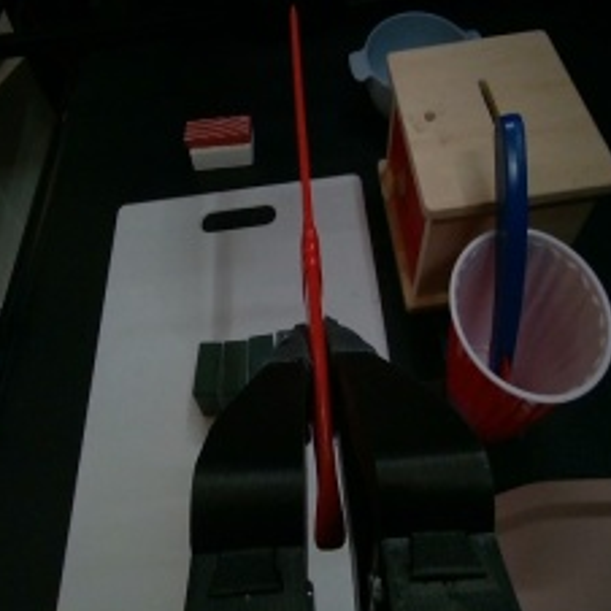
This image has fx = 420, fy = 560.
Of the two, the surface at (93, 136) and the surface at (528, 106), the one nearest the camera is the surface at (528, 106).
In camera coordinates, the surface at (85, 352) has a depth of 15.8 inches.
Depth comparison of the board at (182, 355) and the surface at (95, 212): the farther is the surface at (95, 212).
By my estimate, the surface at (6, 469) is 14.0 inches from the camera.
